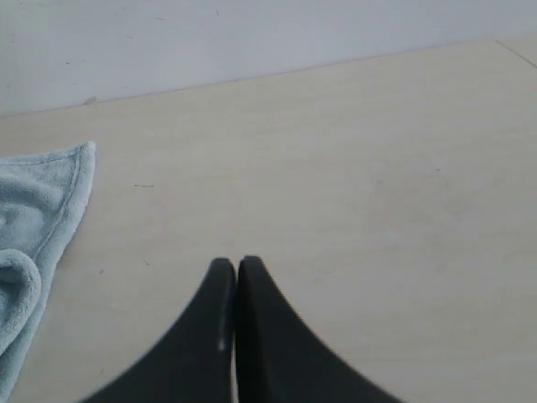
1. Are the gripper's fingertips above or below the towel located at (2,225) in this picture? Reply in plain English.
In the picture, the gripper's fingertips are below the towel located at (2,225).
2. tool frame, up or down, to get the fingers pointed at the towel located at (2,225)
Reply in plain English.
To aim directly at the towel located at (2,225), the end effector must shift, in its own frame, down.
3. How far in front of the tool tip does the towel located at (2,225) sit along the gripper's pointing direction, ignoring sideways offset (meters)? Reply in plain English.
Measured along the approach axis, the fingertips are short of the towel located at (2,225) by 0.304 m.
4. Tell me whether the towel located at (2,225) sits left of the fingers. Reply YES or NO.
YES
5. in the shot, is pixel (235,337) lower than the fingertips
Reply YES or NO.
YES.
